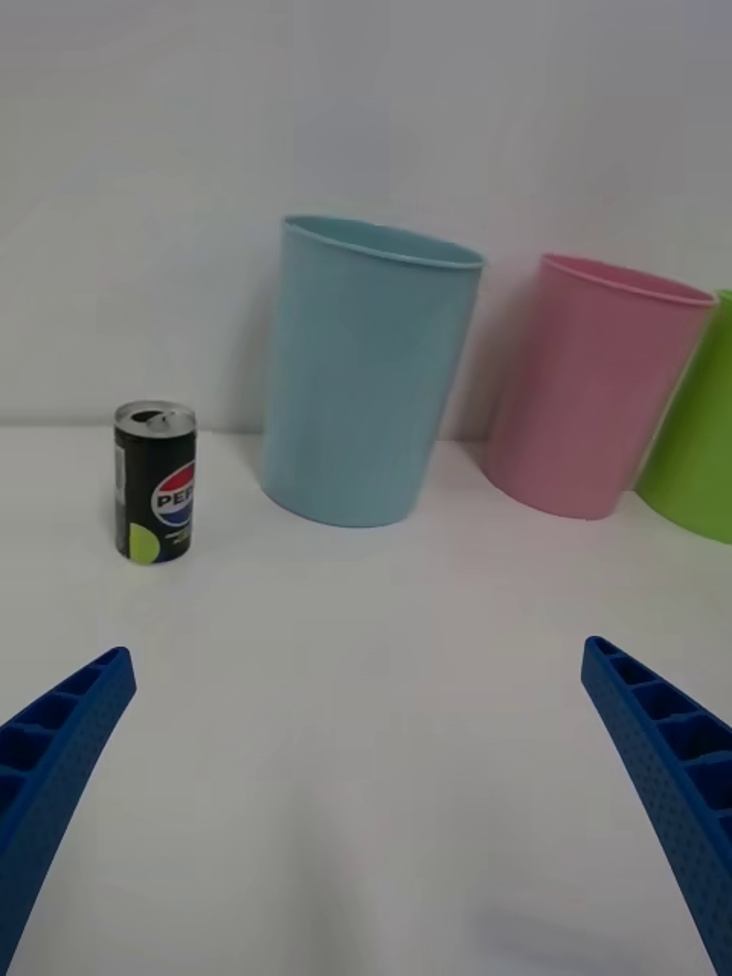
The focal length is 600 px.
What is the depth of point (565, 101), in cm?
54.5
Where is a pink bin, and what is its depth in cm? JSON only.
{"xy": [595, 388], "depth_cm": 53.4}
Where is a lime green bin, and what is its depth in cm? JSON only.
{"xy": [694, 443], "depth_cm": 60.6}
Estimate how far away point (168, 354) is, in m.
0.567
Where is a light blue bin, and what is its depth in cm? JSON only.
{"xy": [366, 371], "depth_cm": 43.7}
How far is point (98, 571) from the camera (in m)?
0.401
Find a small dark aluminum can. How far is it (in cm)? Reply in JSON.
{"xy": [156, 482], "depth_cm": 38.4}
